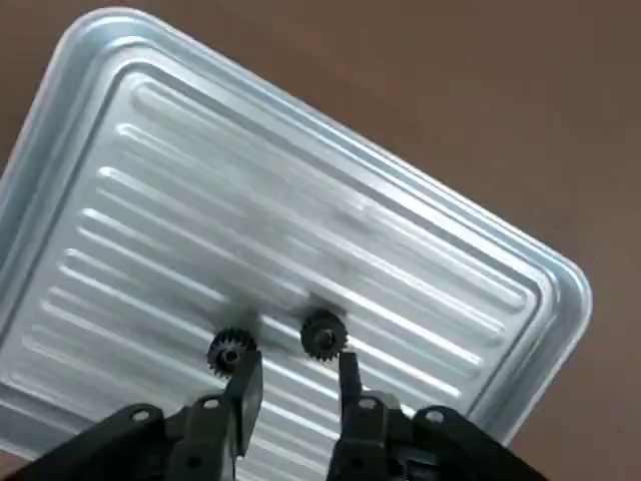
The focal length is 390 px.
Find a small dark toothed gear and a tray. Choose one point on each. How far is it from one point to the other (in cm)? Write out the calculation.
Small dark toothed gear: at (232, 341), depth ~ 17.3 cm
Tray: at (176, 194), depth ~ 16.9 cm
Gap in the image plane ~ 6.9 cm
Depth gap = 17.3 - 16.9 = 0.4 cm
Straight-line distance = sqrt(gap in the image plane**2 + depth gap**2) = sqrt(6.9**2 + 0.4**2) = 6.9 cm
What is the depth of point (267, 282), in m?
0.18
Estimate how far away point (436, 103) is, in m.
0.17
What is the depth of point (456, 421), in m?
0.10
